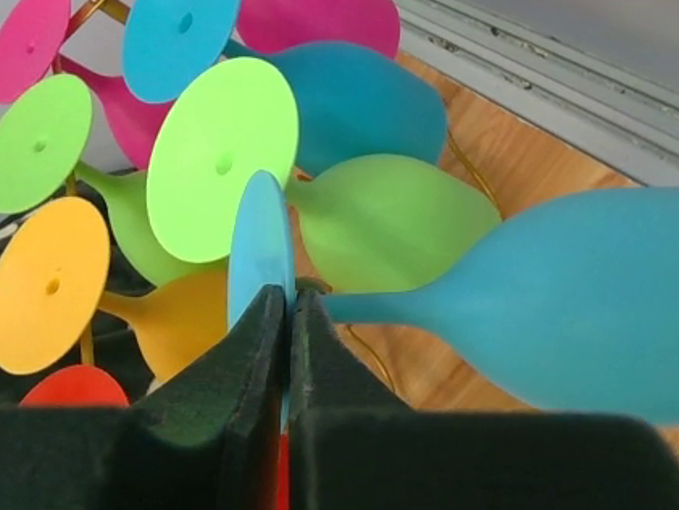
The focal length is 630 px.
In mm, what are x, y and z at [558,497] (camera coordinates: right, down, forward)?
(11, 12, 32)

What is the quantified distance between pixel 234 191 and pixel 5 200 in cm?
13.9

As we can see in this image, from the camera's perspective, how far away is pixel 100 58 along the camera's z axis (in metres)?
0.661

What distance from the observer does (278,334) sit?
112 millimetres

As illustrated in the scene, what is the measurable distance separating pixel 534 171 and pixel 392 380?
21.1cm

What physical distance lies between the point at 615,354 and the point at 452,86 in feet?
1.552

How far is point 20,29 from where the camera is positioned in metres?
0.341

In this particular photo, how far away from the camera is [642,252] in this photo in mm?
147

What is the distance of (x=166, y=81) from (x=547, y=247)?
0.565 feet

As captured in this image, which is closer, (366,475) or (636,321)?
(366,475)

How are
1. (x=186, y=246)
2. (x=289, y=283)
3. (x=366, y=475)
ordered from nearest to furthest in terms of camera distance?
(x=366, y=475), (x=289, y=283), (x=186, y=246)

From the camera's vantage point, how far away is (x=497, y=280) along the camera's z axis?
15.5 cm

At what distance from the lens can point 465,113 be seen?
564 mm

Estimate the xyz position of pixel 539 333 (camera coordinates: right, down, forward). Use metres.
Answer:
(0.046, 0.018, 0.148)

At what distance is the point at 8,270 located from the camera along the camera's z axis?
272 mm

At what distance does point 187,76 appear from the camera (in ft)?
0.811

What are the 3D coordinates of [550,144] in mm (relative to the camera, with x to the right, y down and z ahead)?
(171, -90, 509)

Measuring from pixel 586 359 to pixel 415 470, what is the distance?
0.125 meters

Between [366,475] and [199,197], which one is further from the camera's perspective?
[199,197]

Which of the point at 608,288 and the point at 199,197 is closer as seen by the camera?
the point at 608,288

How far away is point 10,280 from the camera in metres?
0.270

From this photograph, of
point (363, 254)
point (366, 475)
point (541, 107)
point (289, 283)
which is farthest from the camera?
point (541, 107)

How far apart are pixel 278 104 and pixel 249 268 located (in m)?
0.071
